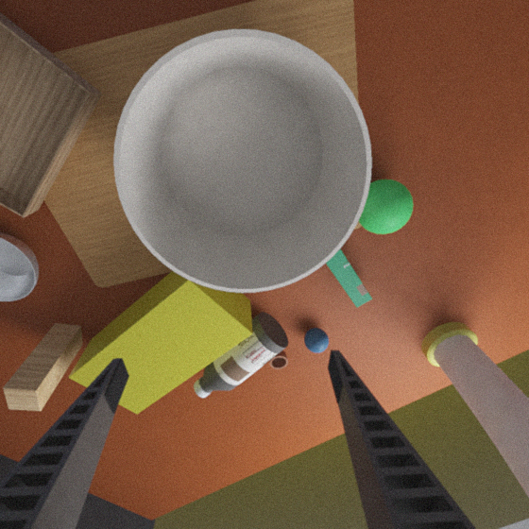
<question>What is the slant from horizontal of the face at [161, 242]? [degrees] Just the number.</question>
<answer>89</answer>
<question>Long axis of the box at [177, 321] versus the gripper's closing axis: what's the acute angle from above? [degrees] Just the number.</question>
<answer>39</answer>
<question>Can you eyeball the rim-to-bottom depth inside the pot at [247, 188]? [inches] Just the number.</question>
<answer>5</answer>
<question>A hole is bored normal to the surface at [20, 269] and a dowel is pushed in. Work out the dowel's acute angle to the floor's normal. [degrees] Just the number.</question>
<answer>0</answer>
